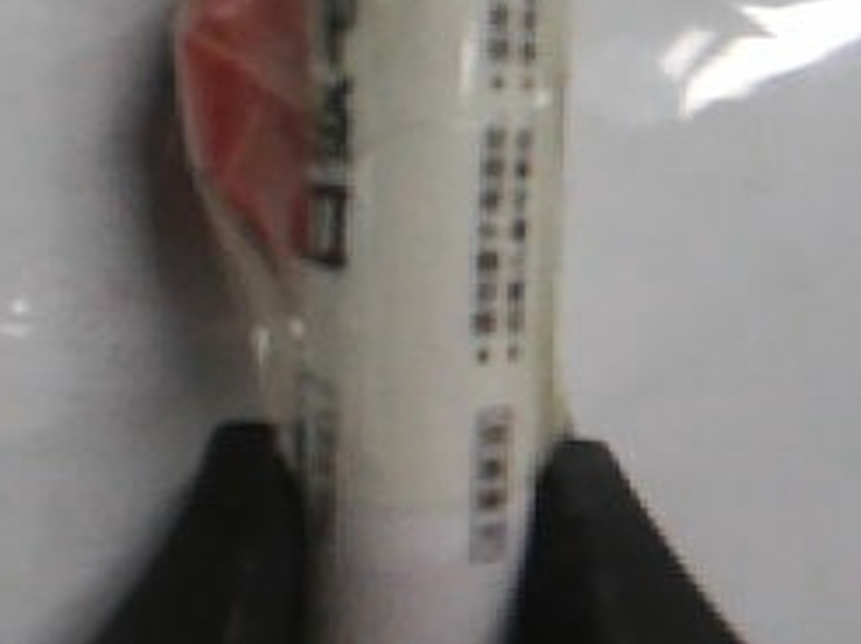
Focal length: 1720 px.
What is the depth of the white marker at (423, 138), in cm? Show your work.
True size ≈ 1.5 cm
Edges: (318, 137), (559, 141)
Apparent size = √((559 − 318)² + (141 − 137)²) = 241 px
Distance from the camera = focal length × true size ÷ apparent size = 1720 × 1.5 ÷ 241 = 10.7 cm
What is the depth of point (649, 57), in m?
0.150
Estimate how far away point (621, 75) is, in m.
0.149
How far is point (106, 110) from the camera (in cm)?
12.9
